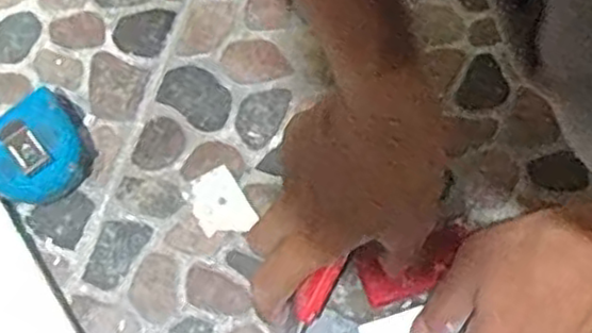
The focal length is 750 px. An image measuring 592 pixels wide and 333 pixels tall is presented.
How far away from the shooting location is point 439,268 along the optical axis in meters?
0.45

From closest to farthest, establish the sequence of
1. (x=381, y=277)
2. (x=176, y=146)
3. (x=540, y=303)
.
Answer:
1. (x=540, y=303)
2. (x=381, y=277)
3. (x=176, y=146)

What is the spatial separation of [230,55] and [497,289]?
0.785ft

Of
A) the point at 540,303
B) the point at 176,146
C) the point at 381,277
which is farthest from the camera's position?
the point at 176,146

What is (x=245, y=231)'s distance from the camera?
47.1cm

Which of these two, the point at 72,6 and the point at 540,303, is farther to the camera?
the point at 72,6

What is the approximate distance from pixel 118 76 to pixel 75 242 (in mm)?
114

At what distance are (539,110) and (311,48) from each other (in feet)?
0.50

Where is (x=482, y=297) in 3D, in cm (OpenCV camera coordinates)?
(9.2, 6.4, 37.2)

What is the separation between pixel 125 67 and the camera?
0.50m

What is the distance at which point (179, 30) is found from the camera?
51.1 centimetres

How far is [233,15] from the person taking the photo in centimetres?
51.4

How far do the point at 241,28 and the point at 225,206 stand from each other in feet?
0.41

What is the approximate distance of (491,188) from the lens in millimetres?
475

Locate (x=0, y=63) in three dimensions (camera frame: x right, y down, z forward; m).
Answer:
(-0.199, -0.070, 0.505)

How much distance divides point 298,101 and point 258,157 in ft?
0.15

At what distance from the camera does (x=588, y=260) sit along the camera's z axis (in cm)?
35.2

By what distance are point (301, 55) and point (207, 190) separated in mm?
110

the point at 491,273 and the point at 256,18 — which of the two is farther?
the point at 256,18

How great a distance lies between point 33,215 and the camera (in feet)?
1.56

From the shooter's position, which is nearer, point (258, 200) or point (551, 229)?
point (551, 229)

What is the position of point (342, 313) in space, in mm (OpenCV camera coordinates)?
(27, 86, 445)

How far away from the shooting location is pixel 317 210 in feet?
1.26
